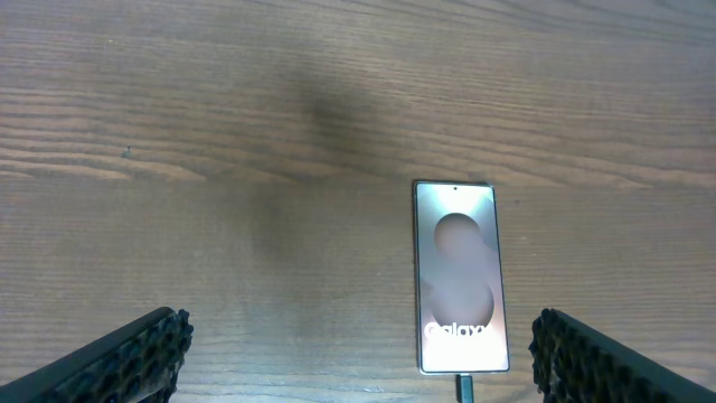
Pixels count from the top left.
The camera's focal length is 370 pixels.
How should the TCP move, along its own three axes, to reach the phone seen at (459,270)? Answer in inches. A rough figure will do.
right: 3, down: 5, forward: 7
